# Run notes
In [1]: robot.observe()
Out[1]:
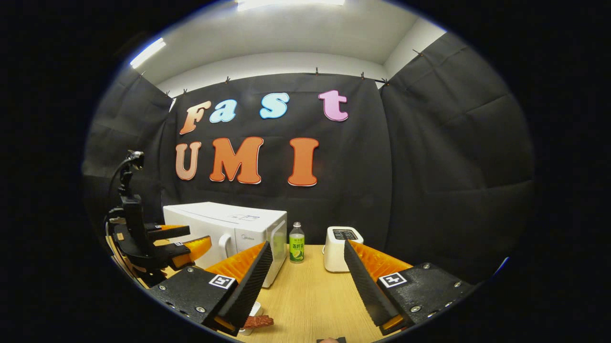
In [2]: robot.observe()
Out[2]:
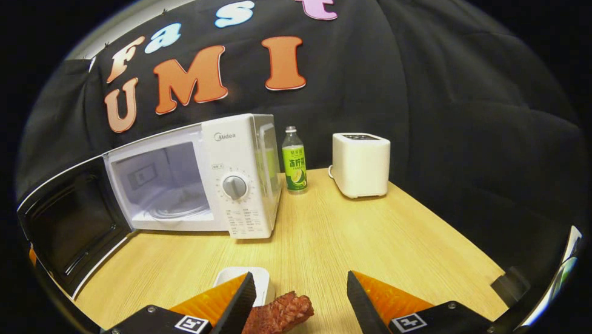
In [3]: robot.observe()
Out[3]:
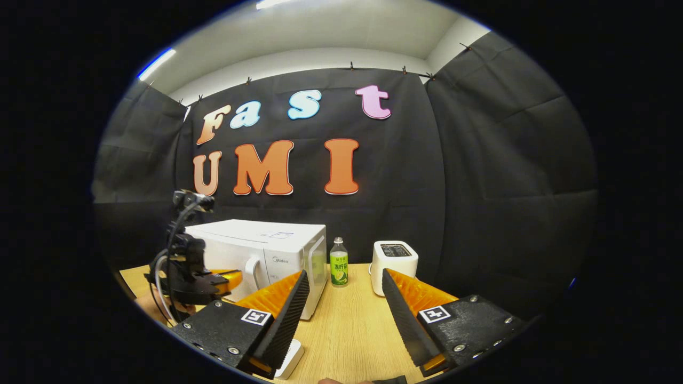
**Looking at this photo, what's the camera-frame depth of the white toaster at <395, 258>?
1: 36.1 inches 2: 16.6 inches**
2

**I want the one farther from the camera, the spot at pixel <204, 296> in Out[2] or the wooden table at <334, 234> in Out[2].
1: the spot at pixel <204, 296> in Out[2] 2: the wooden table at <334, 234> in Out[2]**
2

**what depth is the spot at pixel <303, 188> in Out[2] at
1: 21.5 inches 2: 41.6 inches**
1

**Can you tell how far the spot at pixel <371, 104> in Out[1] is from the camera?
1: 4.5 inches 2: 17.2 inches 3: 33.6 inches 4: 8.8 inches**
3

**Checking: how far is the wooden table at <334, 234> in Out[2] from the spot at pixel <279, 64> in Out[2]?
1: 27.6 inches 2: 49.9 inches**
1

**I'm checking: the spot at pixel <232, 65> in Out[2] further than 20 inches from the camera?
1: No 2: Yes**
2

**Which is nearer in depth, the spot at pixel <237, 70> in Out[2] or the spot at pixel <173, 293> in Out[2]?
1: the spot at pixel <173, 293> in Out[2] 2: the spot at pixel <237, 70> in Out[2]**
1

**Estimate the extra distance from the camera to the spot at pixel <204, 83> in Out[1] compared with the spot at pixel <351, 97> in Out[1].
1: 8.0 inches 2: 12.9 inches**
2

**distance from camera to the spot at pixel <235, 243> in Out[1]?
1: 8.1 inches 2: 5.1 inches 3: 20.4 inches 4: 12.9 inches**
4

